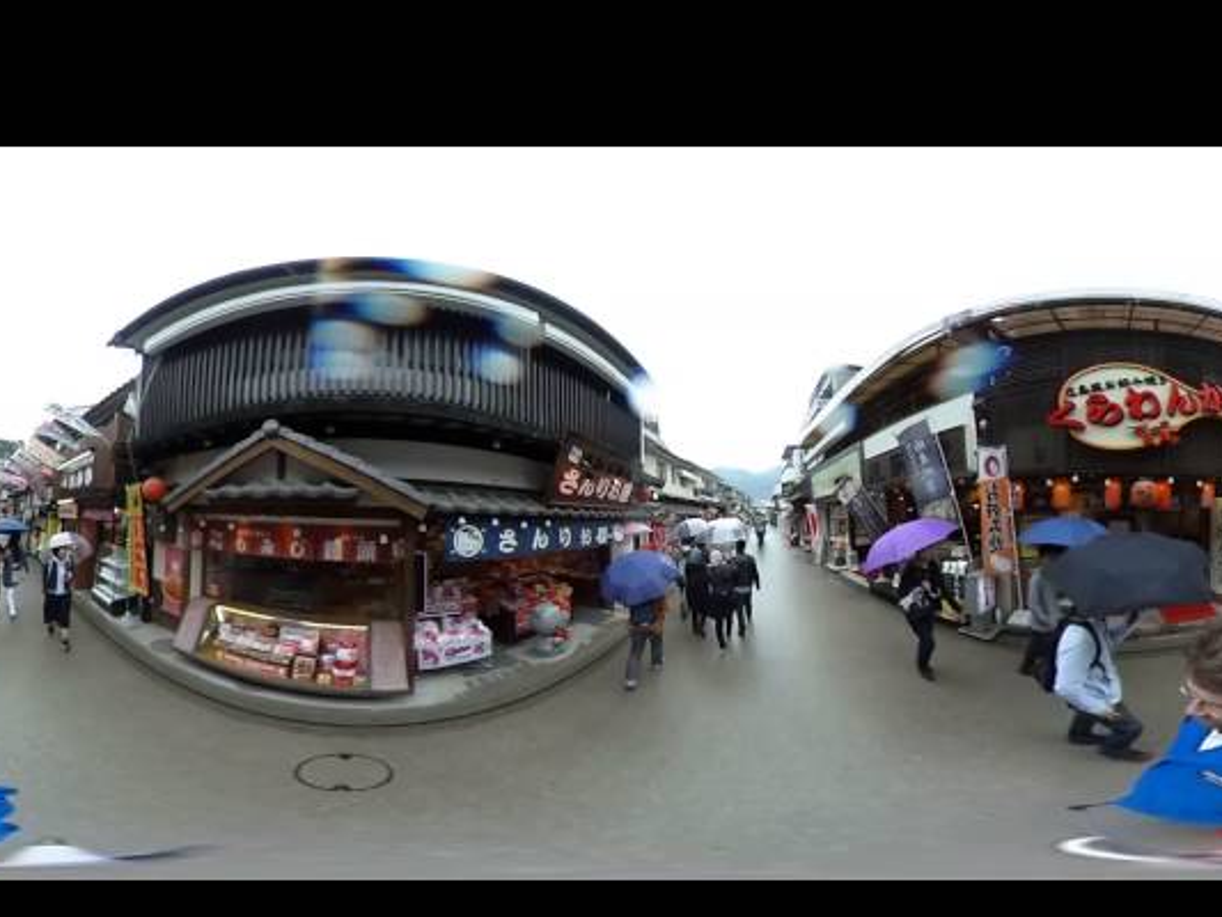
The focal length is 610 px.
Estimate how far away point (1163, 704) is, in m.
5.351
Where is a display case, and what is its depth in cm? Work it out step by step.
Pixel: (296, 649)
Endpoints: (179, 631), (404, 668)
Apparent size = √((404 - 179)² + (668 - 631)²) = 228 px
Physical size ≈ 185.7 cm
Distance = focal length × physical size / apparent size = 610 × 185.7 / 228 = 496.8 cm
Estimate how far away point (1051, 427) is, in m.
6.023
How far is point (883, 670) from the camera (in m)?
6.182
